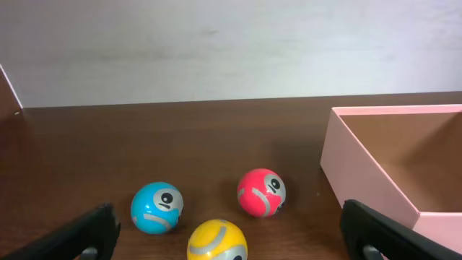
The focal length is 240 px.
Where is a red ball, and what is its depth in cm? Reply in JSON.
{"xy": [262, 187], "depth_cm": 26.9}
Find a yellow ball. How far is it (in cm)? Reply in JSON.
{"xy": [217, 243], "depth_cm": 20.8}
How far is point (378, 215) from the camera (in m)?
0.076
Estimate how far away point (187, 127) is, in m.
0.506
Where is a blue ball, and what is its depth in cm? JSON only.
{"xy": [157, 199], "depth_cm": 25.3}
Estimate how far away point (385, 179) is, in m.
0.207
